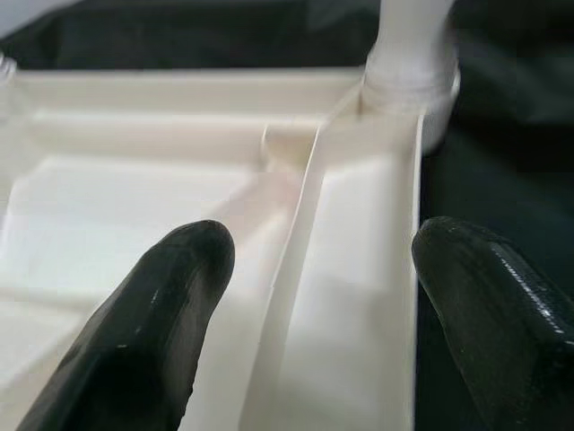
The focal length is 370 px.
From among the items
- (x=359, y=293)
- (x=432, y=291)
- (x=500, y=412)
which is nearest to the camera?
(x=500, y=412)

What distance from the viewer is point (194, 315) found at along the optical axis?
7.1 centimetres

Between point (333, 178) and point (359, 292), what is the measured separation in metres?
0.074

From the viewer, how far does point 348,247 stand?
0.175 meters

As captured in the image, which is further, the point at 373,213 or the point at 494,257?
the point at 373,213

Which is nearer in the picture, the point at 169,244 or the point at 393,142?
the point at 169,244

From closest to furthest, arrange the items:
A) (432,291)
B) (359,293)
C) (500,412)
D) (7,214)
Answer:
(500,412) < (432,291) < (359,293) < (7,214)

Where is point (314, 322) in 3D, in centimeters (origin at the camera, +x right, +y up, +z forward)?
(1.0, -4.4, 14.9)

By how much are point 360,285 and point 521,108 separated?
0.154 m

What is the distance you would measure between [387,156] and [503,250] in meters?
0.143

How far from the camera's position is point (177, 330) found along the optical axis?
63 mm

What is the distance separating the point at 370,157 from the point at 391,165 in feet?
0.041

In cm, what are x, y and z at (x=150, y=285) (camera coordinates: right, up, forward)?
(-2.4, -1.2, 6.3)

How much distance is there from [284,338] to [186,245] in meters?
0.084

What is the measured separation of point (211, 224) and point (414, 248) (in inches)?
2.11

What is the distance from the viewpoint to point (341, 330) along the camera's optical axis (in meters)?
0.144

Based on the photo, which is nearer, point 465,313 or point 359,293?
point 465,313

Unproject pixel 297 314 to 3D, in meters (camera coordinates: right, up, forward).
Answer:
(0.003, -0.042, 0.152)

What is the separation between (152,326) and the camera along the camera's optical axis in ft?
0.192

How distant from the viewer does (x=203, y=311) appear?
80mm

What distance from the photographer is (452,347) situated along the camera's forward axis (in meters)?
0.079

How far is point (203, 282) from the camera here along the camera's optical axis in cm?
7.8

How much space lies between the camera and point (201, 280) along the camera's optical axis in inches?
3.01
